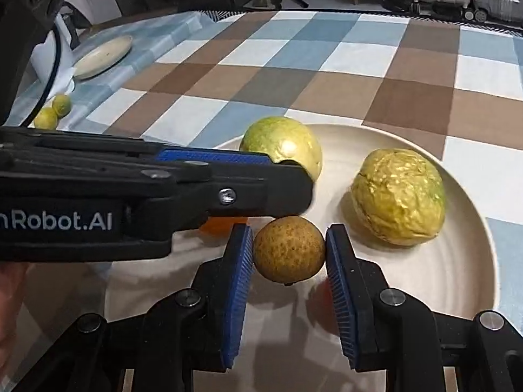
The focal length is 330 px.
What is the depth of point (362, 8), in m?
1.612
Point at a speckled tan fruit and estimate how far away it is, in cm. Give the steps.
Position in the image: (288, 247)
Opposite edges: (280, 218), (296, 282)
Size in pixels = √((296 - 280)² + (282 - 218)²) = 66 px
Real size ≈ 2.4 cm
Distance from the camera = focal length · real size / size in pixels = 330 · 2.4 / 66 = 12.0 cm
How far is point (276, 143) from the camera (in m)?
0.179
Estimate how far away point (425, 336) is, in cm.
6.1
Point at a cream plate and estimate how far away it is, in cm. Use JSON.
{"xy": [111, 52], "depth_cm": 77.2}
